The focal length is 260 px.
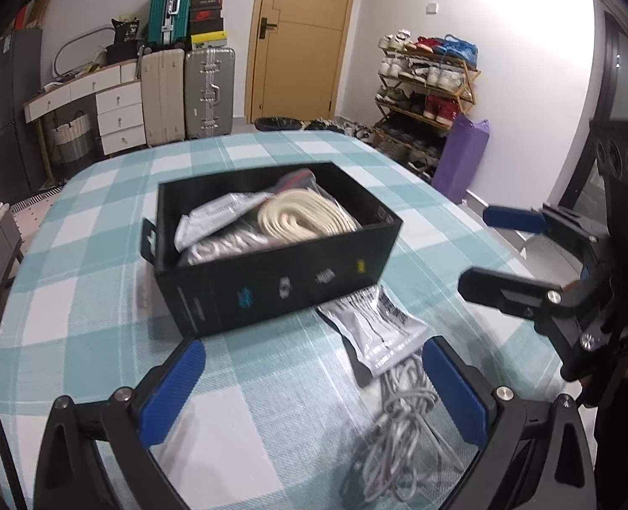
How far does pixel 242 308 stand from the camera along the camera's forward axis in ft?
0.560

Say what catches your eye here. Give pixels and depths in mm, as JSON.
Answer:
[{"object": "black box", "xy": [282, 286], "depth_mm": 175}, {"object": "purple bag", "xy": [460, 155], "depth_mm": 1154}, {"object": "shoe rack", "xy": [426, 101], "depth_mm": 1254}, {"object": "white printed pouch", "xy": [375, 324], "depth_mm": 192}, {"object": "grey foil pouch", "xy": [215, 219], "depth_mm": 186}]

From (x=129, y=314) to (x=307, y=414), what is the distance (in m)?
0.163

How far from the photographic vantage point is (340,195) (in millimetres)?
249

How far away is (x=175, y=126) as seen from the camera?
57.47 inches

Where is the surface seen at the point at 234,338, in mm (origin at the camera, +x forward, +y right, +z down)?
(179, -59, 62)

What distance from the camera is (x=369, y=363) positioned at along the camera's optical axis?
16.5cm

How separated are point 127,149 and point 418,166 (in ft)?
6.626

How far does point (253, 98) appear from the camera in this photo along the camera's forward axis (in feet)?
6.543

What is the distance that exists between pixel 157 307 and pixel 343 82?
8.961 feet

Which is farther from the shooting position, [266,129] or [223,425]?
[266,129]

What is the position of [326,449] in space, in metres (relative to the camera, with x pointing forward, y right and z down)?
(0.126, 0.007, 0.119)

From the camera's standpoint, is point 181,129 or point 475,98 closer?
point 475,98

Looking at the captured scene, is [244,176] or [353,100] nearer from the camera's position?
[244,176]

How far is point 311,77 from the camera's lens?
6.762ft

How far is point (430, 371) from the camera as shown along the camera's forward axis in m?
0.095

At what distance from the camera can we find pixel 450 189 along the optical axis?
1292mm

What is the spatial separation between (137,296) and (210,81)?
1750 millimetres
